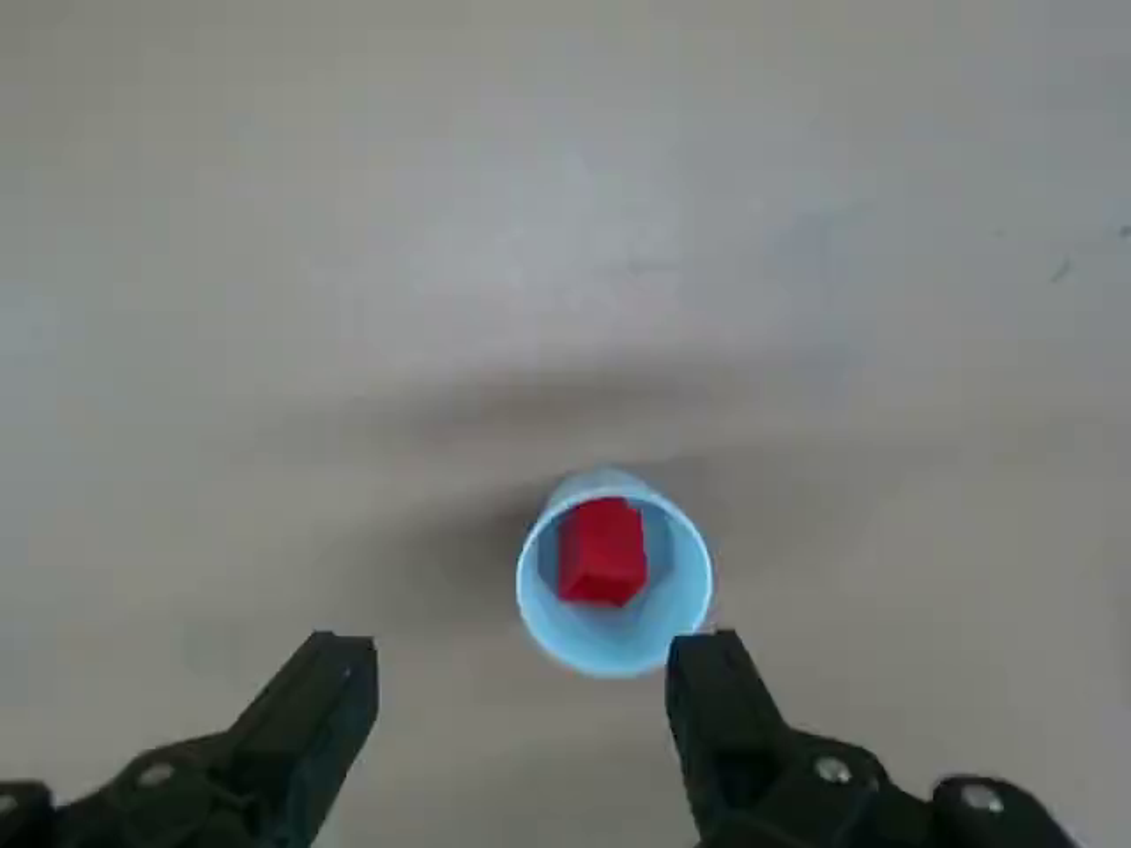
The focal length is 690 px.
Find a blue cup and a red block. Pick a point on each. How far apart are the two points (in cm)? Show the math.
Blue cup: pixel (598, 640), depth ≈ 29.8 cm
Red block: pixel (603, 566), depth ≈ 29.2 cm
Offset in the image plane ≈ 3.4 cm
Depth offset = 29.8 − 29.2 = 0.6 cm
Straight-line distance = √(offset in the image plane² + depth offset²) = √(3.4² + 0.6²) = 3.5 cm
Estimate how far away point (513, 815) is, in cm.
37.6
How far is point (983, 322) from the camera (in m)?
0.335
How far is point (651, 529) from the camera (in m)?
0.322
